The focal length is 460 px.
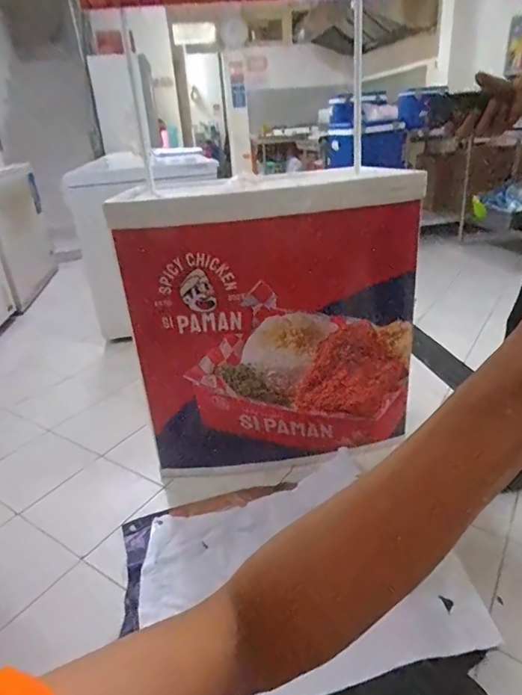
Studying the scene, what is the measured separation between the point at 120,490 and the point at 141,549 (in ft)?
0.850

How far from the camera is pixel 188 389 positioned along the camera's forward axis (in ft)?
4.309

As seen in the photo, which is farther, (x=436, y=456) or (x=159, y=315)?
(x=159, y=315)

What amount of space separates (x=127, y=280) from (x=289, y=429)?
0.633 metres

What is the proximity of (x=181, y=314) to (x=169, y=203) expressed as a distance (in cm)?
37.2

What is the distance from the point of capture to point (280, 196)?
132.2 cm

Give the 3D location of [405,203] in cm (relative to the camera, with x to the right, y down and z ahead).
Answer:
(37.0, -36.8, 117.5)

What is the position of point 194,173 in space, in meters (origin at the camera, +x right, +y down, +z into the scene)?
(-0.347, -0.901, 2.382)

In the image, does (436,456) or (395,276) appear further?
(395,276)

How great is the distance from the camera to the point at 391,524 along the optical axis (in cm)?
26.0

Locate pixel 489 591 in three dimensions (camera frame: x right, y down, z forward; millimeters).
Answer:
(509, 544, 1023)

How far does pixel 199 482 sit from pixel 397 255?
2.945 feet

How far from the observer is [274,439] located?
1408 millimetres

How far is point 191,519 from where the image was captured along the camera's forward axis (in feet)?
4.135

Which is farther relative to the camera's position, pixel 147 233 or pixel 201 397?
pixel 201 397

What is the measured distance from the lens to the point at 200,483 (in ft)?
4.732

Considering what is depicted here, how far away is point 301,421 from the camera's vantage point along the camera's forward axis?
1387mm

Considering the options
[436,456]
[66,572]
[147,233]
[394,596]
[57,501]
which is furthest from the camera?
[57,501]

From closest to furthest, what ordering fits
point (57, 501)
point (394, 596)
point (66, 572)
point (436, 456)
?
point (436, 456) < point (394, 596) < point (66, 572) < point (57, 501)

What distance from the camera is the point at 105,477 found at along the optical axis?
148.3 centimetres

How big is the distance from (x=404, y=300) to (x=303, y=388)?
37.5 centimetres

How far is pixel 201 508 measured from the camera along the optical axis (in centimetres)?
129.0

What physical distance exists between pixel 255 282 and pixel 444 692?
3.064 ft
